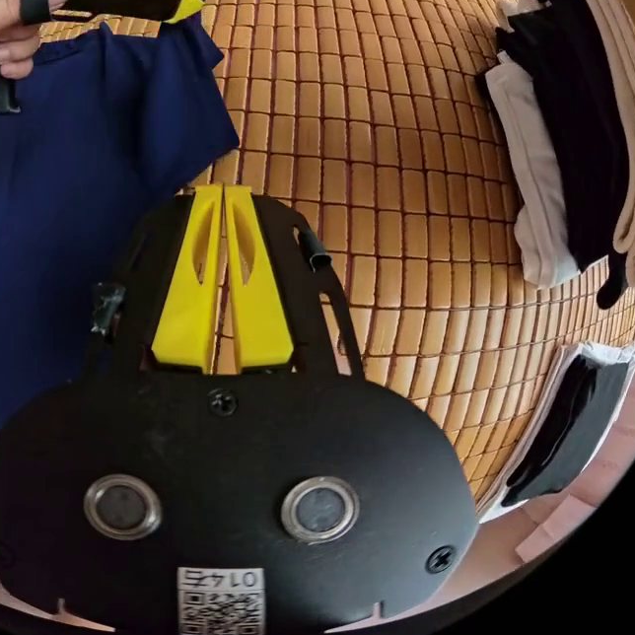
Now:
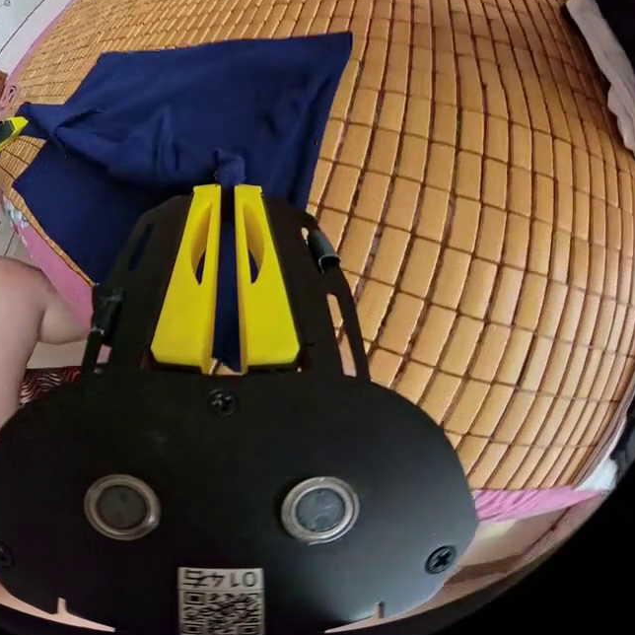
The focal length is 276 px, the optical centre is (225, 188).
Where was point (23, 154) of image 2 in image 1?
out of view
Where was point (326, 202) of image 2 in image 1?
hidden
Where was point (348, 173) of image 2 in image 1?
hidden
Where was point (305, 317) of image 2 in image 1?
on the gripper
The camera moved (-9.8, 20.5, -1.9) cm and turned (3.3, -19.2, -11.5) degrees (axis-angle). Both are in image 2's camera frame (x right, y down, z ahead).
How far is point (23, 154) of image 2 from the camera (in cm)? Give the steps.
In image 1: out of view, so can't triangulate
Estimated depth ≈ 55.2 cm
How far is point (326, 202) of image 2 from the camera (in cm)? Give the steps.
In image 1: hidden, so can't triangulate
Estimated depth ≈ 22.8 cm
